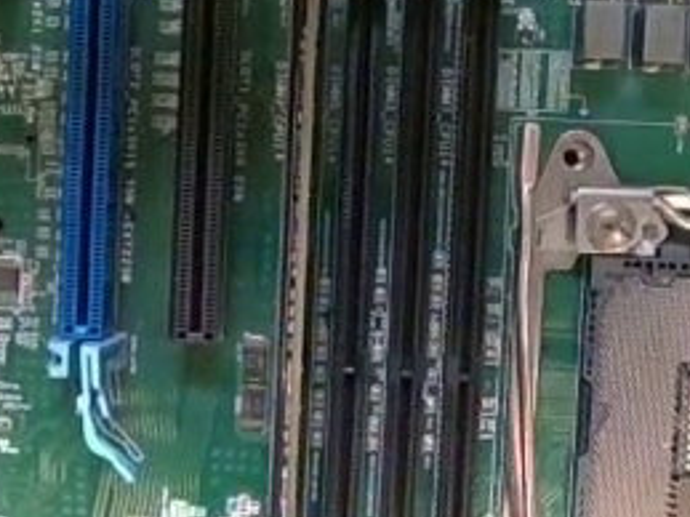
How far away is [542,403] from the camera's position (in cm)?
19.6

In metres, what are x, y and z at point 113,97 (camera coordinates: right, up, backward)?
(-0.042, 0.029, -0.188)

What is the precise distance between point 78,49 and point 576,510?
12.3 cm

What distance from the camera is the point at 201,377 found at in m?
0.194

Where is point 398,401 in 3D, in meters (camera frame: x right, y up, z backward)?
(0.009, -0.026, -0.194)

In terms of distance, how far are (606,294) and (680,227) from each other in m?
0.018

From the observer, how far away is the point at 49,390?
0.634ft

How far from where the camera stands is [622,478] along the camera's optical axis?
0.196 metres

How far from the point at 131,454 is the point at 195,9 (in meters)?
0.083

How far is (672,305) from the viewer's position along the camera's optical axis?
0.196 m

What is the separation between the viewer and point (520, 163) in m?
0.196

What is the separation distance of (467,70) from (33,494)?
11.2cm

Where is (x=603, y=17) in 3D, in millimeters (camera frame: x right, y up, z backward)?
(45, 42, -191)

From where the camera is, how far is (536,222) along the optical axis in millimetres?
195

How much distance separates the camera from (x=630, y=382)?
7.71 inches

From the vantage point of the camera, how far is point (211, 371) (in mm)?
194

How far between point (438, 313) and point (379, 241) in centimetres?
1.7

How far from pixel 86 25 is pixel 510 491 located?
114 millimetres
